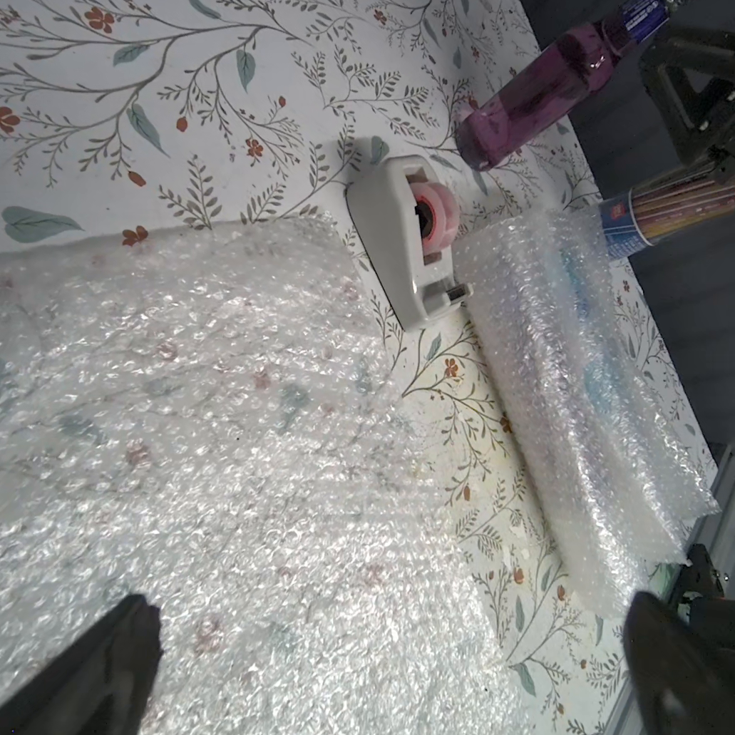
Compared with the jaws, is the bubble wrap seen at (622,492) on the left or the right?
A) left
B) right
B)
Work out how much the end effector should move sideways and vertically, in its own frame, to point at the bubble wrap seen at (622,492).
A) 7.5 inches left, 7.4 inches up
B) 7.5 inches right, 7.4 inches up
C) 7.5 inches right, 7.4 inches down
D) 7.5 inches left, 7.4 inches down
C)
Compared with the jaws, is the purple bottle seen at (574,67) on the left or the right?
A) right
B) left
A)
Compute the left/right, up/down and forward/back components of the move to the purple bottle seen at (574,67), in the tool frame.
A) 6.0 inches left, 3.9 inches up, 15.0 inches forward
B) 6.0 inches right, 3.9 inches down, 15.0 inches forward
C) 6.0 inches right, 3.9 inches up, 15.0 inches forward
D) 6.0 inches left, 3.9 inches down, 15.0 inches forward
C)
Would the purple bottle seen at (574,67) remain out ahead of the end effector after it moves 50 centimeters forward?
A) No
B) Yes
A)
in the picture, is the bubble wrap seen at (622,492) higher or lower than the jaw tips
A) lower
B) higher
B)
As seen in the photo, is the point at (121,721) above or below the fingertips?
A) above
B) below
B)
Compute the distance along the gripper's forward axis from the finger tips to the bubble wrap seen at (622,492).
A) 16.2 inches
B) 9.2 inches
B)
